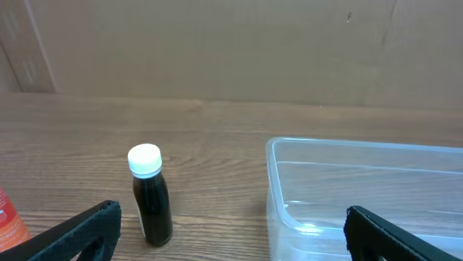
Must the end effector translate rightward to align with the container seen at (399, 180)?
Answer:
Yes.
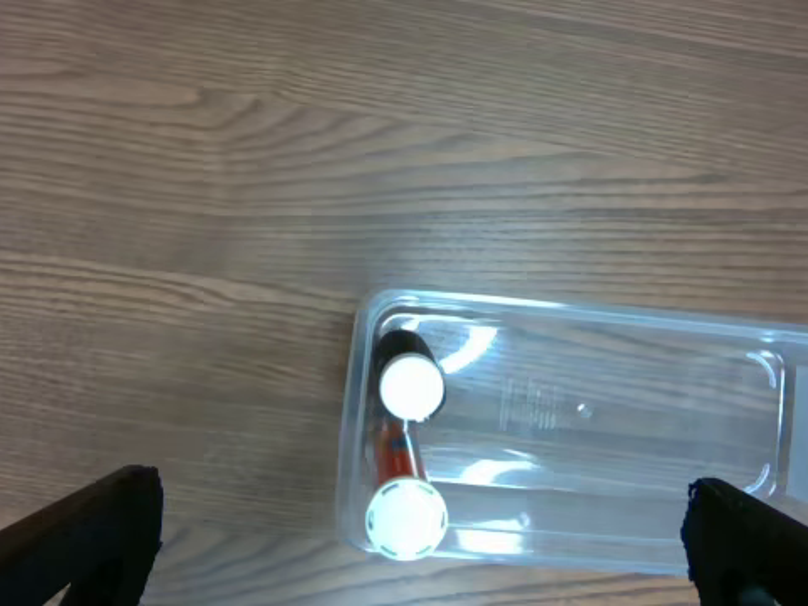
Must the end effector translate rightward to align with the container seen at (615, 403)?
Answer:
Yes.
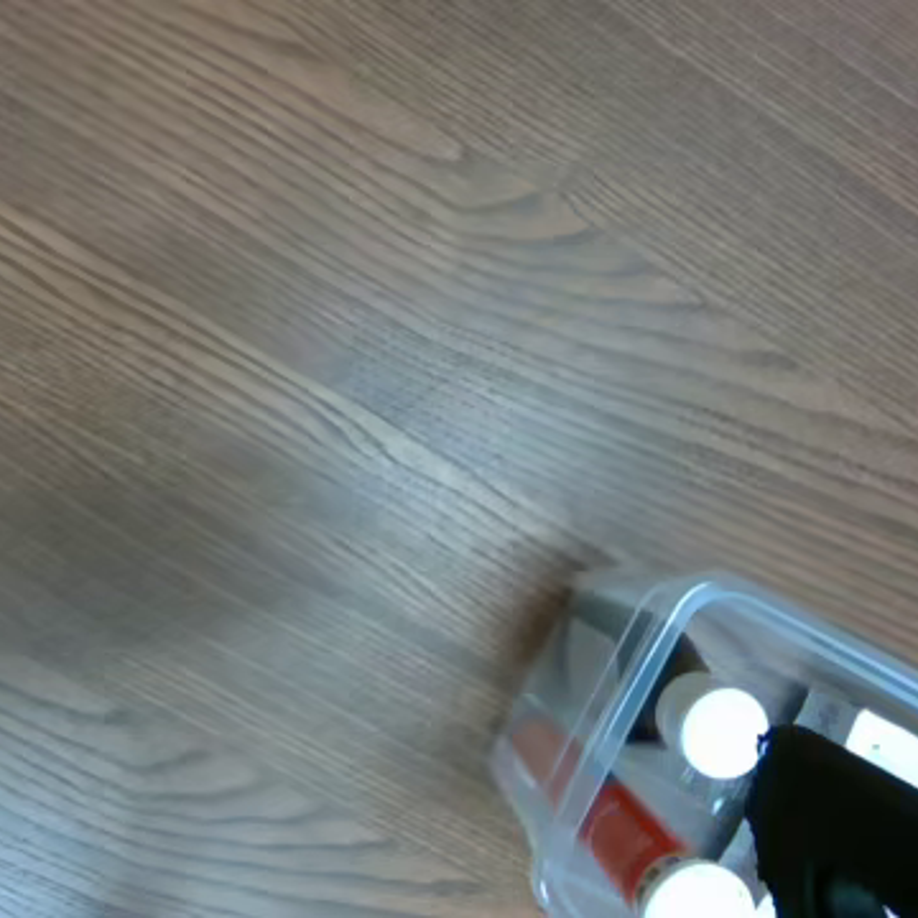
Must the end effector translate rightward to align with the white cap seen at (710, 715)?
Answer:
Yes.
